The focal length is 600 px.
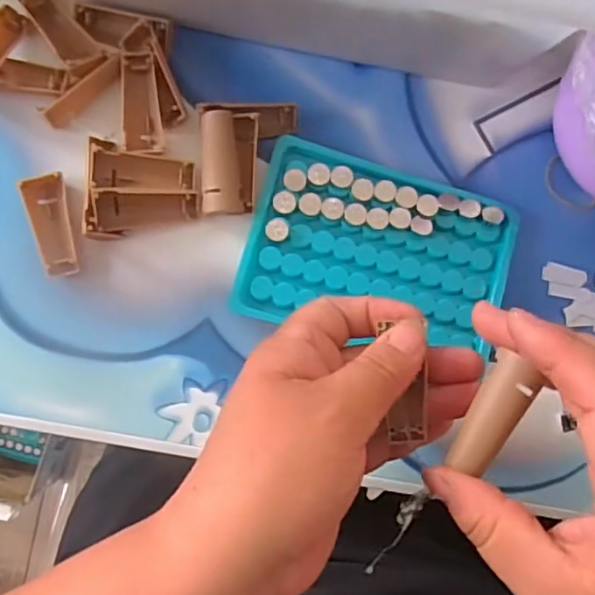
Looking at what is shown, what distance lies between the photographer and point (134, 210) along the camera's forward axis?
0.304 m

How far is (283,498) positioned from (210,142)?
7.10 inches

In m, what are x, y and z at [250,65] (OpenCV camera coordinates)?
(-0.025, -0.124, 0.322)

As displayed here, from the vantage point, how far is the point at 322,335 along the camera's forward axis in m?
0.242

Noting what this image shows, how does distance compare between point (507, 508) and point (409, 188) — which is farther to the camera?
point (409, 188)

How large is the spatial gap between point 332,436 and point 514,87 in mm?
234

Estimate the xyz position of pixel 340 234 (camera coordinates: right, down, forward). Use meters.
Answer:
(0.022, -0.032, 0.311)

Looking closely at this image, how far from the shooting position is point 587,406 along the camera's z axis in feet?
0.605

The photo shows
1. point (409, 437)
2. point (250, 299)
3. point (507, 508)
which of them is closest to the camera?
point (507, 508)

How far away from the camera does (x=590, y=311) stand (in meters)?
0.319

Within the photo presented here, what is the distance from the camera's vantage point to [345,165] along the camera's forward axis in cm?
30.7

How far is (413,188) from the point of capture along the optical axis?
0.308 m

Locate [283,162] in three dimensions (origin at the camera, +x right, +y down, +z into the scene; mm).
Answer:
(-7, -69, 310)

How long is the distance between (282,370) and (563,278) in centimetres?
18.1

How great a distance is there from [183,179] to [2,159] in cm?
9.2

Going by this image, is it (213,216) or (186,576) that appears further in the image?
(213,216)

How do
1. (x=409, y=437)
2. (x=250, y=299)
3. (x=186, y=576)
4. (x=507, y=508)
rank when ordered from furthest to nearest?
1. (x=250, y=299)
2. (x=409, y=437)
3. (x=507, y=508)
4. (x=186, y=576)

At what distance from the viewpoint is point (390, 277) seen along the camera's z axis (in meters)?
0.309

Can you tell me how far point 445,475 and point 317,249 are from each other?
0.134 meters

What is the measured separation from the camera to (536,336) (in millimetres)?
196

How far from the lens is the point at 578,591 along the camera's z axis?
0.633 feet

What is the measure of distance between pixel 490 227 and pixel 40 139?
0.234m

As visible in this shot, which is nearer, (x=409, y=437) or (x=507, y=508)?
(x=507, y=508)
